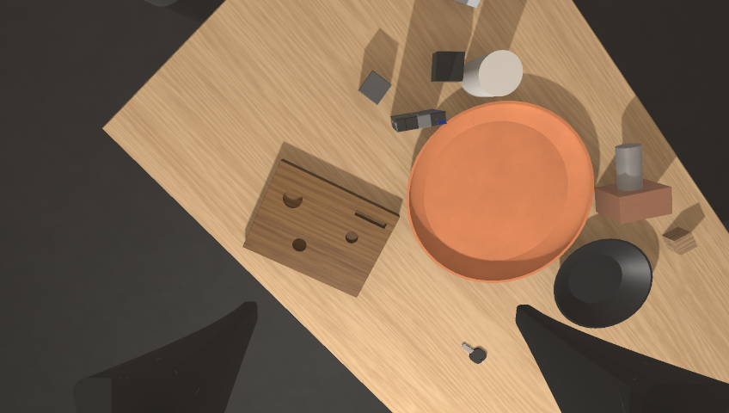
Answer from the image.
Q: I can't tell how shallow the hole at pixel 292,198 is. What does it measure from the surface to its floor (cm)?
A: 0.7
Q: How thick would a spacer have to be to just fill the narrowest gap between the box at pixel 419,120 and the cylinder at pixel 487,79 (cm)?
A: 4.9
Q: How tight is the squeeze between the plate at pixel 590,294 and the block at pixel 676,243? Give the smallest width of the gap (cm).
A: 4.1
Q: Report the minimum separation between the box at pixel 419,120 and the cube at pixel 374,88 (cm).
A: 2.4
